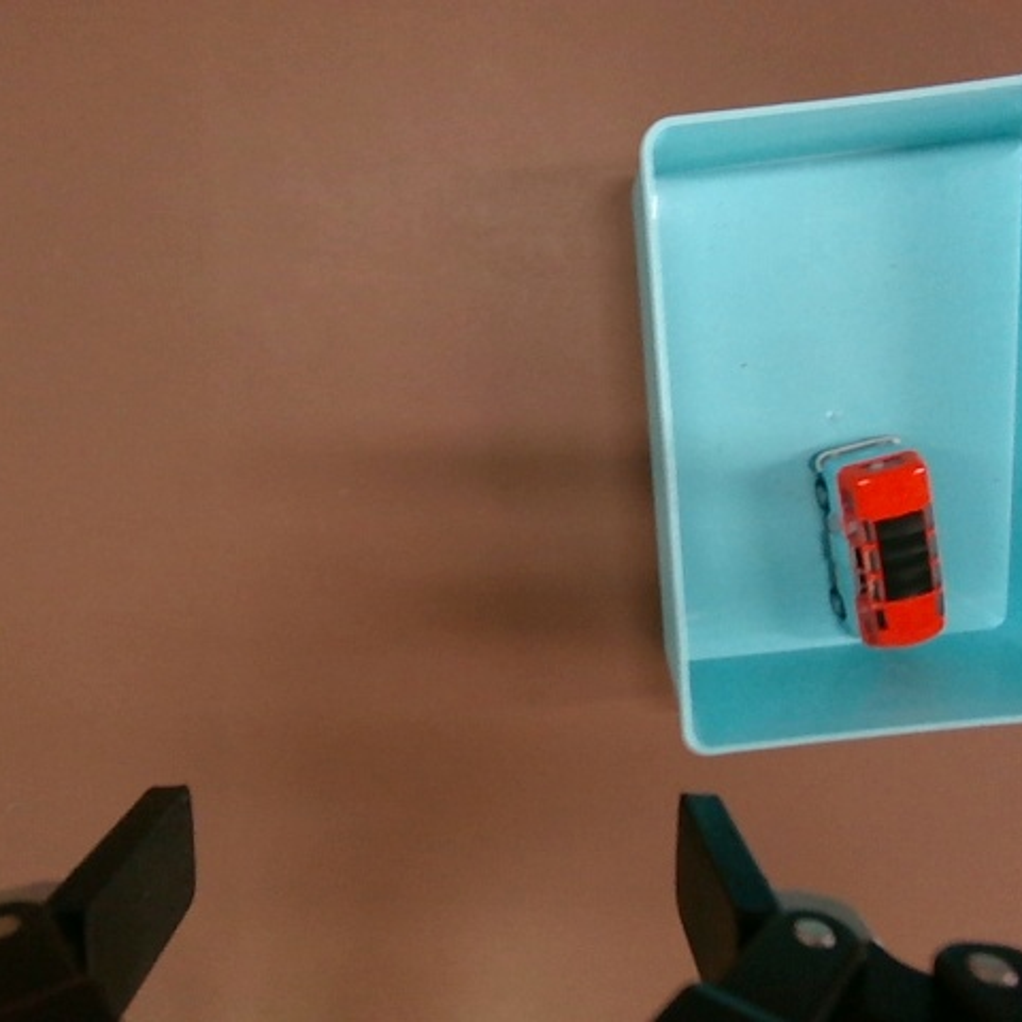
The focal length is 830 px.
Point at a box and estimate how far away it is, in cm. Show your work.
Location: (673, 533)
Edges: (900, 92), (943, 729)
Apparent span = √((943 − 900)² + (729 − 92)²) = 638 px
Real span ≈ 31.6 cm
Distance = focal length × real span / apparent span = 830 × 31.6 / 638 = 41.1 cm
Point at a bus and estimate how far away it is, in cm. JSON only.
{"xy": [891, 550], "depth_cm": 46.6}
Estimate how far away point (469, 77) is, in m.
0.459
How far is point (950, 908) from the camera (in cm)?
57.8
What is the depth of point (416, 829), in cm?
56.7
